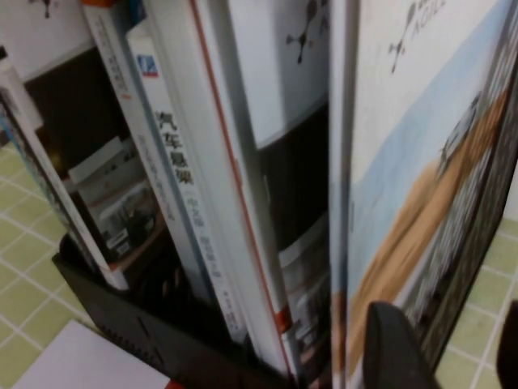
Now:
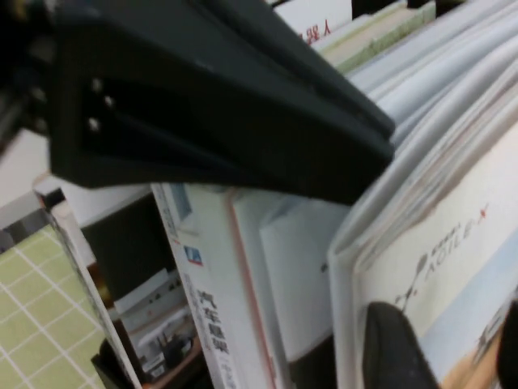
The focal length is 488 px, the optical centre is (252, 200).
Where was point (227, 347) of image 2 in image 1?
[190, 175]
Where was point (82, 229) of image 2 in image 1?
[26, 85]
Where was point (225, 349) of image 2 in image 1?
[189, 179]
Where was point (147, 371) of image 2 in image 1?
[112, 248]
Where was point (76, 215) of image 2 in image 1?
[18, 68]
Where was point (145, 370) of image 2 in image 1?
[109, 247]
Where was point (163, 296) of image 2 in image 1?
[119, 167]
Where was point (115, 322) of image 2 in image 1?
[72, 194]
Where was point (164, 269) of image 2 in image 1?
[117, 137]
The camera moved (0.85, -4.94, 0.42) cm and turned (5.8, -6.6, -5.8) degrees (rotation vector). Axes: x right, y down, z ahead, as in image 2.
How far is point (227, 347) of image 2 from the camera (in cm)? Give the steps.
In image 1: (190, 175)
Lens distortion: small
Without the rotation = (190, 175) rotated by (-5.8, 6.6, 5.8) degrees = (247, 221)
Parallax in y = 221 − 347 = -126 px
Pixels from centre = 221 − 200 = 21 px
Depth = (focal length × move down − pixels from centre × move ahead) ÷ parallax = (488 × (-4.94) − 21 × 0.42) ÷ (-126) = (-2410.72 − 8.82) ÷ (-126) = -2419.54 ÷ (-126) = 19.2 cm
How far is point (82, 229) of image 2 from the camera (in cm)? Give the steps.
In image 1: (26, 85)
Lens distortion: small
Without the rotation = (26, 85) rotated by (-5.8, 6.6, 5.8) degrees = (104, 122)
Parallax in y = 122 − 229 = -107 px
Pixels from centre = 122 − 200 = -78 px
Depth = (focal length × move down − pixels from centre × move ahead) ÷ parallax = (488 × (-4.94) − (-78) × 0.42) ÷ (-107) = (-2410.72 − (-32.76)) ÷ (-107) = -2377.96 ÷ (-107) = 22.2 cm
